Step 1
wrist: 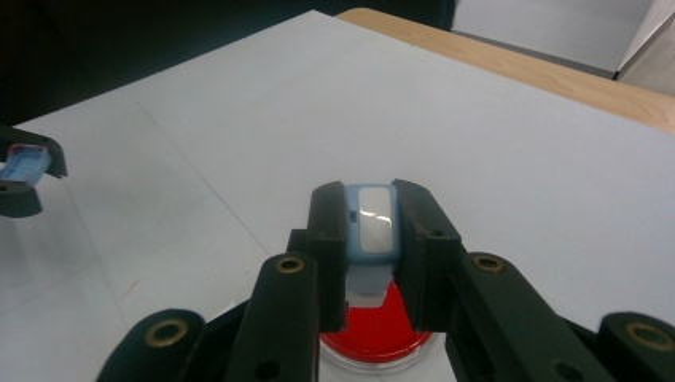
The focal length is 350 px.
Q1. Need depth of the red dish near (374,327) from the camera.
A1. 0.177 metres

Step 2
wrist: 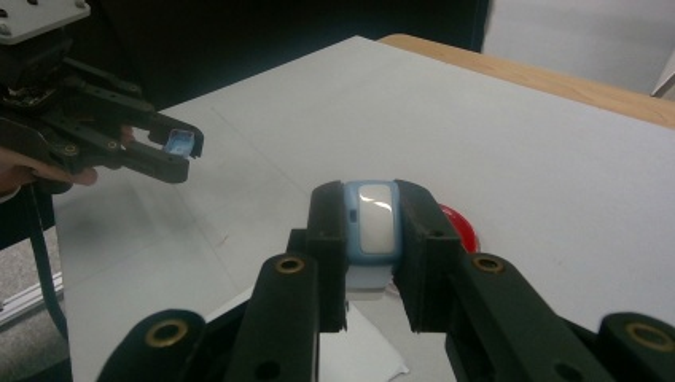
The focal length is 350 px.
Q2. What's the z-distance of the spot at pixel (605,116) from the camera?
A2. 0.342 metres

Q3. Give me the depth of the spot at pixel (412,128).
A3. 0.371 metres

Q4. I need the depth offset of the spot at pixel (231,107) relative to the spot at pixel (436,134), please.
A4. 0.099 metres

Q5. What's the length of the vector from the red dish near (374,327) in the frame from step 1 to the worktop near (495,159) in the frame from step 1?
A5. 0.169 metres

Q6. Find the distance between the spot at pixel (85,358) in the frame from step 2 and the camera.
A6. 0.220 metres

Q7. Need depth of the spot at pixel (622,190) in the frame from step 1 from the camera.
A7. 0.237 metres

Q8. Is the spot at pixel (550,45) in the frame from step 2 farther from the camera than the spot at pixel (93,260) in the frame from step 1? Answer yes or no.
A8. yes

